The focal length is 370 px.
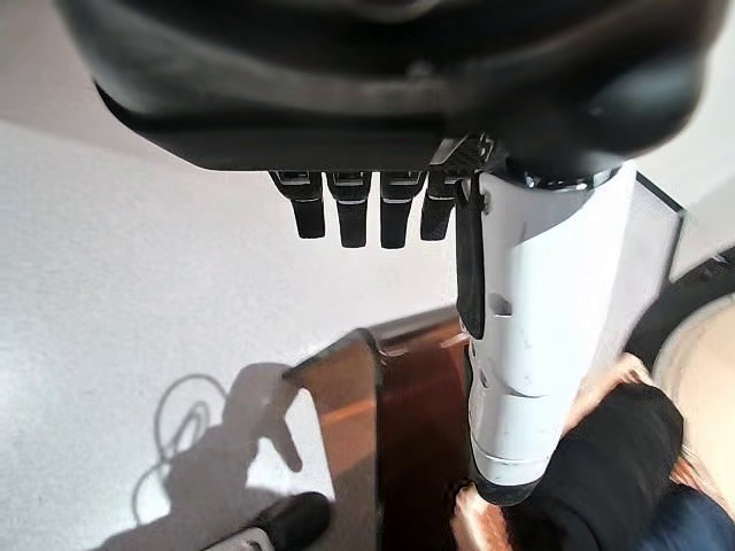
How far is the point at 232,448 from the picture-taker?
52.2 centimetres

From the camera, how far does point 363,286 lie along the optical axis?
2.439ft

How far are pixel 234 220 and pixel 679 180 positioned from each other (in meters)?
1.429

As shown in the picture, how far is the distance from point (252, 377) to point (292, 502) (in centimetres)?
18.3

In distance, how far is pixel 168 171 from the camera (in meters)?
0.702

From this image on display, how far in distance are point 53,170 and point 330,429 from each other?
0.623 metres

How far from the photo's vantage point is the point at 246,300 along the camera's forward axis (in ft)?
2.096

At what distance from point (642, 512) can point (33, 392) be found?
0.659 metres

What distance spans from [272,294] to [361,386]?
0.223m

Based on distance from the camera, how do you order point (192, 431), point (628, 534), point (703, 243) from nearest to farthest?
point (628, 534) → point (192, 431) → point (703, 243)

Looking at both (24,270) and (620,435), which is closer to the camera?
(620,435)

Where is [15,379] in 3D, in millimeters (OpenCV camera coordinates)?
(-459, 140, 470)

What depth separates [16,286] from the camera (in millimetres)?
521

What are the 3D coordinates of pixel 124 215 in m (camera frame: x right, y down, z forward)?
(-0.426, -0.091, 0.629)

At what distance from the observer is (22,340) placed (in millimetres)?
493

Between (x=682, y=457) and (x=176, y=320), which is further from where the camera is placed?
(x=176, y=320)

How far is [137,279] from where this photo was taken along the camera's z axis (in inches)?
23.08

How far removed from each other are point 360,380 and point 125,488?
0.343 meters

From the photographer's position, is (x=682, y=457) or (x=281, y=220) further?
(x=281, y=220)

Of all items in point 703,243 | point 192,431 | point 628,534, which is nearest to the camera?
point 628,534

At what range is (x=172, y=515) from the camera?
1.515 ft

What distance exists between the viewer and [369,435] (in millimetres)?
599

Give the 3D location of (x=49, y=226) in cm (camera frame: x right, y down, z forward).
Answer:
(-50.6, -6.6, 57.5)
